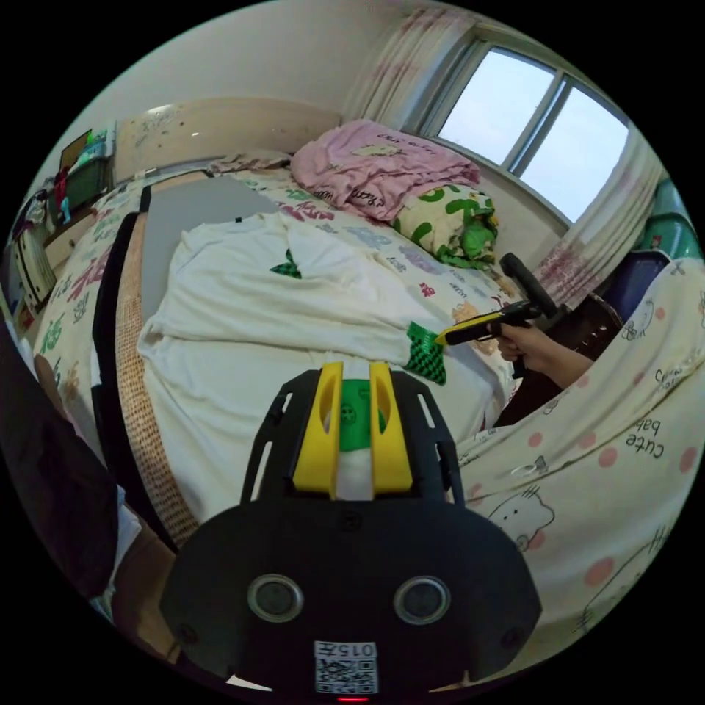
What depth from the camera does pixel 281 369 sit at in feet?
0.992

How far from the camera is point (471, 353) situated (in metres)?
0.527

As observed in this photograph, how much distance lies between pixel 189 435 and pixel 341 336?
285 mm

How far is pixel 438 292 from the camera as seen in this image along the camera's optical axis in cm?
64.9

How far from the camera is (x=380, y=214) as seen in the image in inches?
32.63

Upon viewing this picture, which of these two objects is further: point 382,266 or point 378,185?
point 378,185

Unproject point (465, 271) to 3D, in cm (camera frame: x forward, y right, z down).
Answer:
(94.1, 58.5, -46.5)

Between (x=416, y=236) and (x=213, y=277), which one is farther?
(x=416, y=236)

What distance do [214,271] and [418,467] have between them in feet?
1.634

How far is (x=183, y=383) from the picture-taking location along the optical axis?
24.0 cm

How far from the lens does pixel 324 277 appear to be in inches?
17.63

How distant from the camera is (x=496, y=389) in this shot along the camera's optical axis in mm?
495

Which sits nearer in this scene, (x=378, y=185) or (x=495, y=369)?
(x=495, y=369)

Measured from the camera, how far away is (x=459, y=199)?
0.750 meters

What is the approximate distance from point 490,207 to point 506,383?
105.3 centimetres

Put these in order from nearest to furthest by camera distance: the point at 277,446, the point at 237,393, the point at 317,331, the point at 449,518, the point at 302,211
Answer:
the point at 449,518, the point at 277,446, the point at 237,393, the point at 317,331, the point at 302,211

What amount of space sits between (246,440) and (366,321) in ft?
0.968

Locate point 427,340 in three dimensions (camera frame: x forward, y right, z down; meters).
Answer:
(0.437, 0.162, -0.042)

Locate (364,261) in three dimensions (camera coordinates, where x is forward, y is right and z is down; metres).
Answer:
(0.556, 0.030, -0.284)

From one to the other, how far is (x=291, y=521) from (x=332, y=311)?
14.47 inches

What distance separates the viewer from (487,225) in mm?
1045

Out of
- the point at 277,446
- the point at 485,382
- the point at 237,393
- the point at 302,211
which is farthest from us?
the point at 302,211

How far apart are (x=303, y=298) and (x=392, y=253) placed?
0.473 meters
